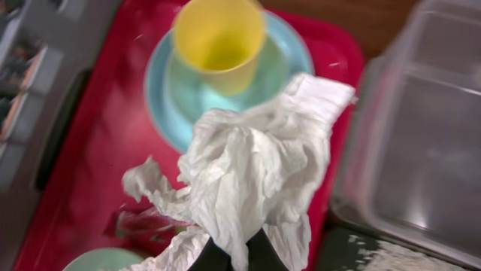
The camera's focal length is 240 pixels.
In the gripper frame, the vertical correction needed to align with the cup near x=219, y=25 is 6.9 cm up.
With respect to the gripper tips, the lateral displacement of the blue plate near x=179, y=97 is 6.9 cm to the left.
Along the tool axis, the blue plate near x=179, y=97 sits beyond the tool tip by 19.9 cm.
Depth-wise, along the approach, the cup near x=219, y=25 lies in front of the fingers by 16.3 cm.
